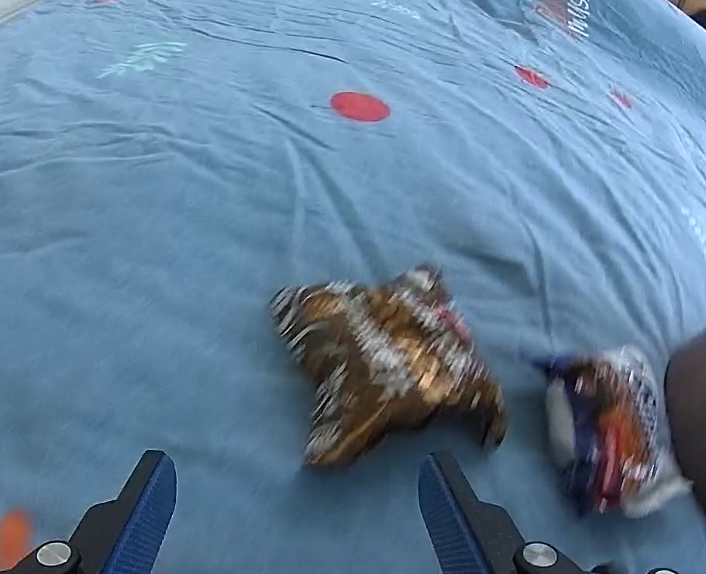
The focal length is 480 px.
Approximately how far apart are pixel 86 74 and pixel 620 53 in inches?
38.00

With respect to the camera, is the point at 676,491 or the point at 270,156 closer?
the point at 676,491

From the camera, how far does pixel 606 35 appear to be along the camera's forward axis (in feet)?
2.606

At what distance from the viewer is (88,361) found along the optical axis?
0.168m

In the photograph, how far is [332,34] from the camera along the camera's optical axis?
45.3cm

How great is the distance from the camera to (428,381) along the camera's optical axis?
0.546ft

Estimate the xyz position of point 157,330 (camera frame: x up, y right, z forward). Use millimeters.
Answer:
(-17, -81, 185)

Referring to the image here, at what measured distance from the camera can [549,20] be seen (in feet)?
2.575

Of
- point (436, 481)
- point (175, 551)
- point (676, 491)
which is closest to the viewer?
point (436, 481)

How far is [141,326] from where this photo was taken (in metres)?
0.184

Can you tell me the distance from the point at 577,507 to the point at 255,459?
139 millimetres

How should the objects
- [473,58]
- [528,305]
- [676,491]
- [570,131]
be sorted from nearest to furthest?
[676,491]
[528,305]
[570,131]
[473,58]

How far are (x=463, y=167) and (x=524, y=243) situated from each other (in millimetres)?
73

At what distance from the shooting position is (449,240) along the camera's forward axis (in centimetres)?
26.0

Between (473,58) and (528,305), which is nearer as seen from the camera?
(528,305)

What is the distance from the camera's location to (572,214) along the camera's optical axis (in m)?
0.312

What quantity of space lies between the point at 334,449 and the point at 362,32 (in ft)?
1.525

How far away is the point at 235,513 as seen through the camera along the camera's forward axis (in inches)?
5.78

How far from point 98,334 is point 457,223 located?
0.198 m

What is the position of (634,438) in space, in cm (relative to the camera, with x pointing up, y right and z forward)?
(-6.0, 12.2, 17.0)

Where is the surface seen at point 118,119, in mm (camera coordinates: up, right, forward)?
(117, -154, 279)

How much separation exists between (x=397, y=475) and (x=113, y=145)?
0.246 meters

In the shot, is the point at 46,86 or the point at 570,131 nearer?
the point at 46,86
